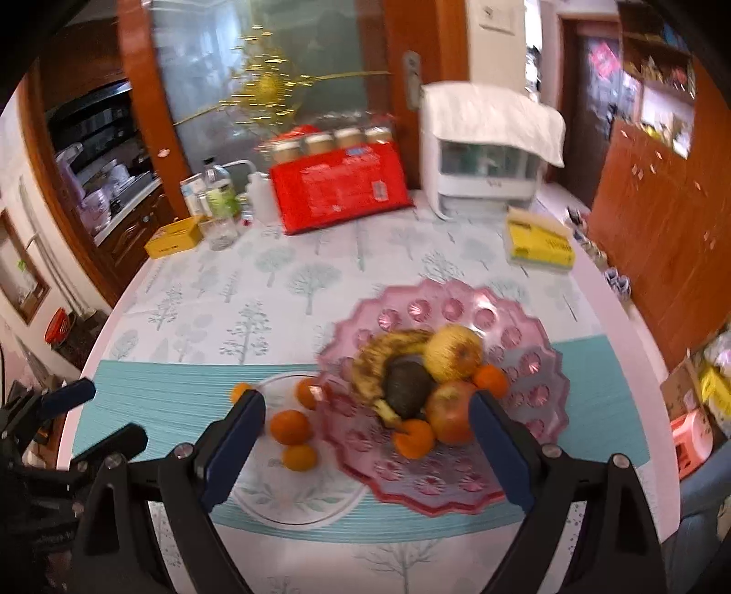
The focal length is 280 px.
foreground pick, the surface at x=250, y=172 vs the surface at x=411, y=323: surface at x=411, y=323
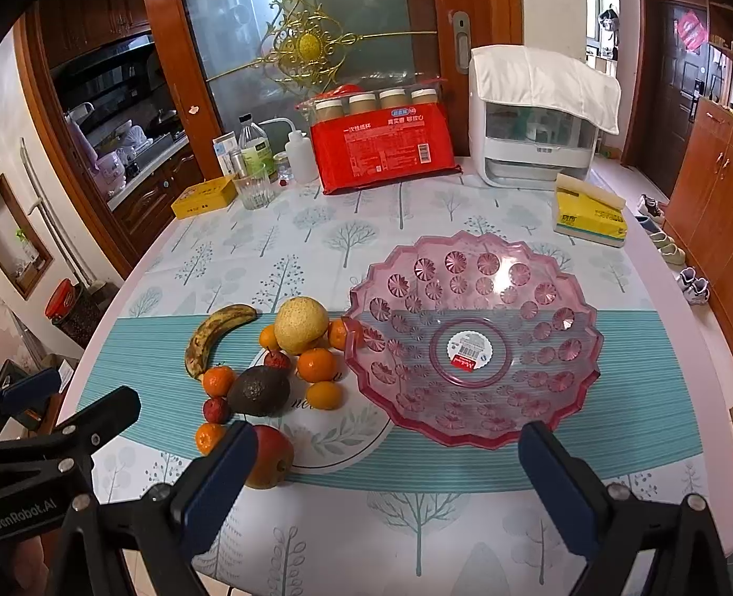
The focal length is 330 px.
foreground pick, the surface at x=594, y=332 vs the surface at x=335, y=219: surface at x=594, y=332
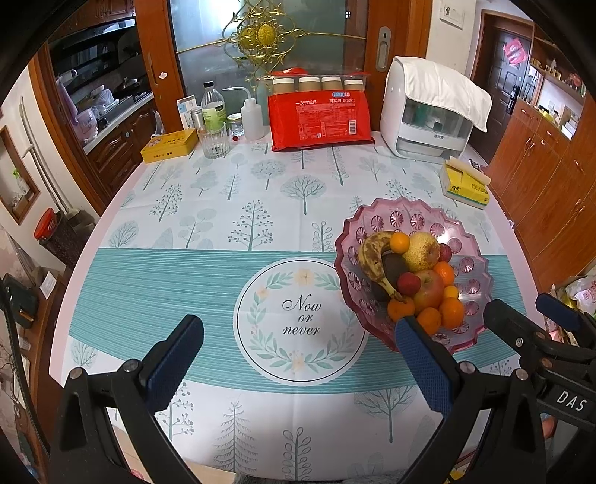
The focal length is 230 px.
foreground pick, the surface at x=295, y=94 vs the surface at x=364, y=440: surface at x=364, y=440
